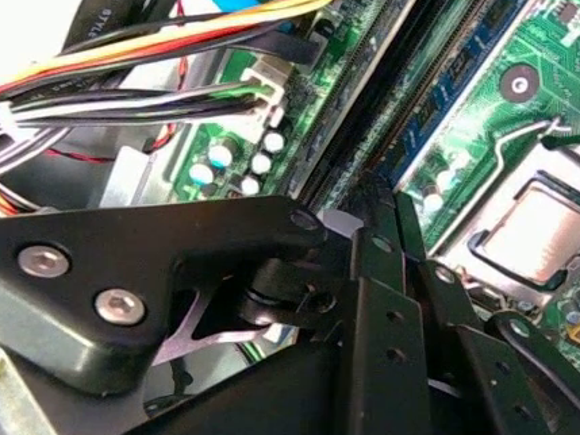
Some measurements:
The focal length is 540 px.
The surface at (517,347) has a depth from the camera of 0.110 metres.
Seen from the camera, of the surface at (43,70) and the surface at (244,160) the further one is the surface at (244,160).
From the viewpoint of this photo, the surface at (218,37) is 0.119 metres away.
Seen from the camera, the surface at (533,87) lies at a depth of 0.158 metres.
